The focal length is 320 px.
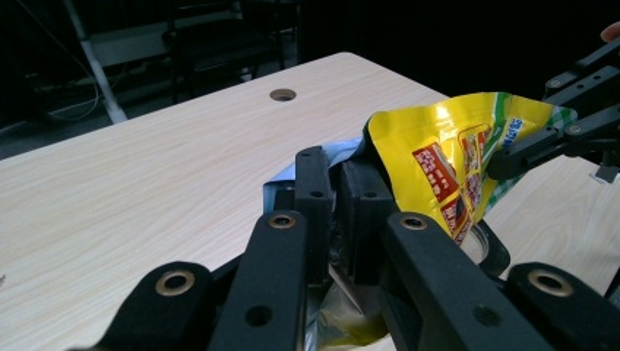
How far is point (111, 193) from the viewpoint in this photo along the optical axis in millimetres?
398

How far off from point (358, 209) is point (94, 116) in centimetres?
190.9

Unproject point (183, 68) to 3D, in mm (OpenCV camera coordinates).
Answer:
(-478, -407, 1193)

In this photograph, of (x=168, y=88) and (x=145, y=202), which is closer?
(x=145, y=202)

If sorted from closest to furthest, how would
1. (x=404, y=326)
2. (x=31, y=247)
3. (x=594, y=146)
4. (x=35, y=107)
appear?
(x=404, y=326) < (x=594, y=146) < (x=31, y=247) < (x=35, y=107)

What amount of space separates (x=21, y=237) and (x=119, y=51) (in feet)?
4.54

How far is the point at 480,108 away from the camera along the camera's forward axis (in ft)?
0.52

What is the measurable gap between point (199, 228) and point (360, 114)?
331 mm

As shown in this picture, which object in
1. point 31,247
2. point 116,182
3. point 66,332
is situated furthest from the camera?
point 116,182

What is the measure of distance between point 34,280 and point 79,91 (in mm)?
1845

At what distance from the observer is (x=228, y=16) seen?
157.0 centimetres

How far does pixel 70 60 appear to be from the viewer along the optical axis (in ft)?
5.32

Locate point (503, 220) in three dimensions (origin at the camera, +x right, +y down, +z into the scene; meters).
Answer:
(0.239, 0.055, 0.389)

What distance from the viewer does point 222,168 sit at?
1.444 ft

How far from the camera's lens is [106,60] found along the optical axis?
1445 mm

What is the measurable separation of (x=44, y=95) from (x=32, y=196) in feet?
5.62

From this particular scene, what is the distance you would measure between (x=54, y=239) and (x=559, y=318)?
1.441 feet

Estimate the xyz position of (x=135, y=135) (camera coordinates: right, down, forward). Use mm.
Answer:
(-270, -63, 488)

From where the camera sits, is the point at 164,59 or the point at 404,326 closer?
the point at 404,326

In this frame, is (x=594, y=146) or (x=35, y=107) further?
(x=35, y=107)

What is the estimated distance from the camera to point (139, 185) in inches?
16.18

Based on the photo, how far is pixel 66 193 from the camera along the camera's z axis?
0.40m

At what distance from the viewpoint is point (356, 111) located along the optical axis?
0.56 m
